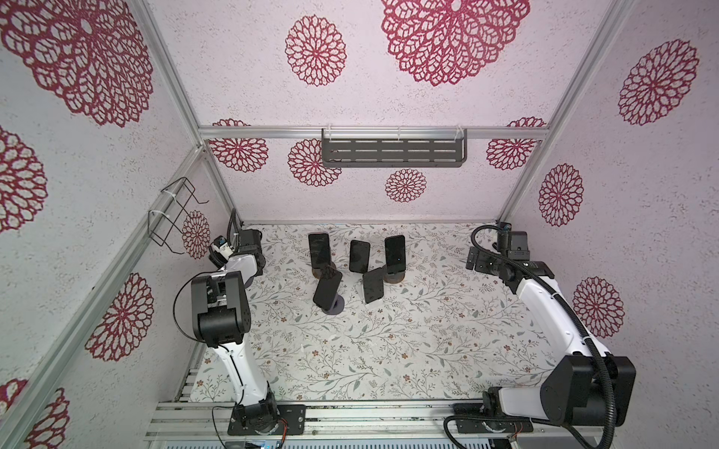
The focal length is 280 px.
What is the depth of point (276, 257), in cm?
112.3
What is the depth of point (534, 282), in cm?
55.1
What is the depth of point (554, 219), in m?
0.97
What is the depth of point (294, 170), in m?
1.08
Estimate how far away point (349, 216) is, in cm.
126.1
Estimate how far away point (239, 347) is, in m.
0.56
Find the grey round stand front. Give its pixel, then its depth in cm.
(338, 304), 98.4 cm
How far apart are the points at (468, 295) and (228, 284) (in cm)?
80.5
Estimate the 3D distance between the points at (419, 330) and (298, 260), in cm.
52.7
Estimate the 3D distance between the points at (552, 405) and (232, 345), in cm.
58.6
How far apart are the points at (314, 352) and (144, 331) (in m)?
0.46
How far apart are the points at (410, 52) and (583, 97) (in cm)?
54.5
